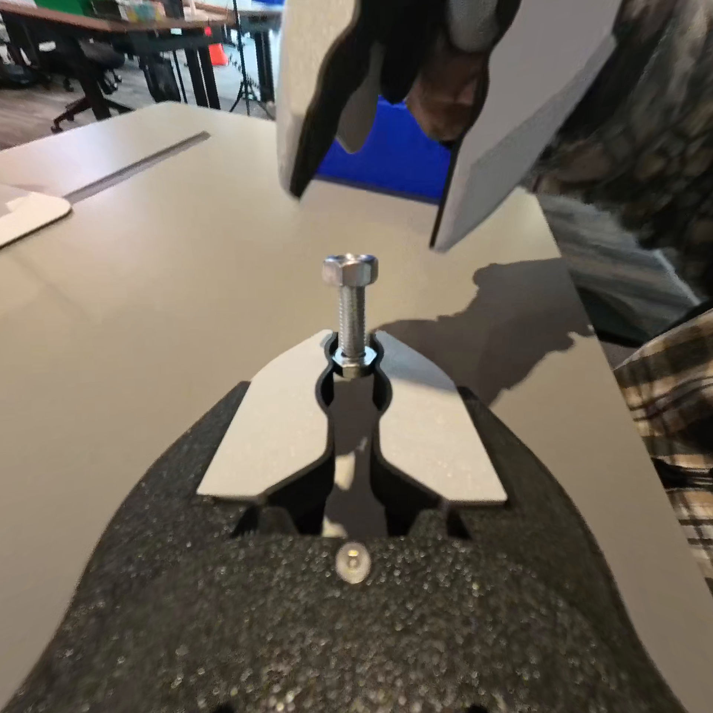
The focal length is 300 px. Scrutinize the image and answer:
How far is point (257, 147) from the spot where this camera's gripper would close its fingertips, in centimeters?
54.0

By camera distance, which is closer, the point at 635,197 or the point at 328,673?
the point at 328,673

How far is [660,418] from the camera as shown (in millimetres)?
246

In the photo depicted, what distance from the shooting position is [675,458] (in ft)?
0.729

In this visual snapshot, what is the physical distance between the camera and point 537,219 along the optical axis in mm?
456

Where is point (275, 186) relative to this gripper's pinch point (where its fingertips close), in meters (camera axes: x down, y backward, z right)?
(-0.233, -0.285, -0.116)

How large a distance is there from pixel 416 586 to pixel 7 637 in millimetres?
190

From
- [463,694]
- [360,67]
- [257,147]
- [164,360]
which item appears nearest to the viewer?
[463,694]

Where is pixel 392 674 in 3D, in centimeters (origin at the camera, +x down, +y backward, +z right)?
(4.1, -3.9, 0.5)

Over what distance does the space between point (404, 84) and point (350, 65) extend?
0.056m

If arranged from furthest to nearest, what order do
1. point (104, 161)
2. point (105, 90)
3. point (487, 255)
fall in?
point (105, 90), point (104, 161), point (487, 255)

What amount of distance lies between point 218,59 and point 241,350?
6280 mm

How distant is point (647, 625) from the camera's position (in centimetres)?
15.0

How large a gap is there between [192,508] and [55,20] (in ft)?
8.735

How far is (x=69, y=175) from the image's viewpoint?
15.03 inches

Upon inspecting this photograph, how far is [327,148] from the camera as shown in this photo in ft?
0.310

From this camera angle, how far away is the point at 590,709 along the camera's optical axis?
3.7cm

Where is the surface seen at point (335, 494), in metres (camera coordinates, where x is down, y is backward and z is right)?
(0.080, -0.174, -0.012)

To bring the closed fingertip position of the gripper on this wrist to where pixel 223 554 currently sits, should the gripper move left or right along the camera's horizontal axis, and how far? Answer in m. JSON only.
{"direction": "left", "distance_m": 0.021}

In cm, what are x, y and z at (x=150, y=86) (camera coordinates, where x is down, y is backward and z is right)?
(-223.7, -247.7, -170.5)

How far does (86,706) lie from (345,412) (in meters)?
0.176

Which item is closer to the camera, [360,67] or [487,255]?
[360,67]

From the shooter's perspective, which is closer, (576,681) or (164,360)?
(576,681)

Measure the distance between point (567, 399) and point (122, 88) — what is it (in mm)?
4993

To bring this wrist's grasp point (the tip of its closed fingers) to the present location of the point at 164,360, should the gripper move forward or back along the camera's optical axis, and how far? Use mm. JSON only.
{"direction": "forward", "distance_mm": 77}

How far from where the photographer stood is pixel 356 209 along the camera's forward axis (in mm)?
411

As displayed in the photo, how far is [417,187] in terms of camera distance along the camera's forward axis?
0.452 meters
